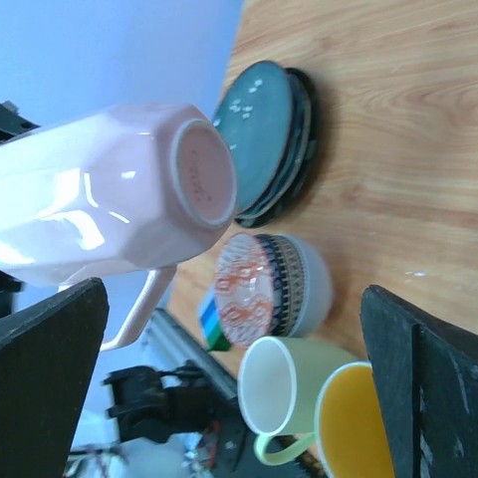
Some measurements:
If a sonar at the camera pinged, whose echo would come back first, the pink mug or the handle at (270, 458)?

the pink mug

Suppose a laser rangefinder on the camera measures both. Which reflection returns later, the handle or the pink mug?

the handle

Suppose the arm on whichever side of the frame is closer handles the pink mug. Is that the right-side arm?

no

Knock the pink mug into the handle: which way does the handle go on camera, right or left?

right

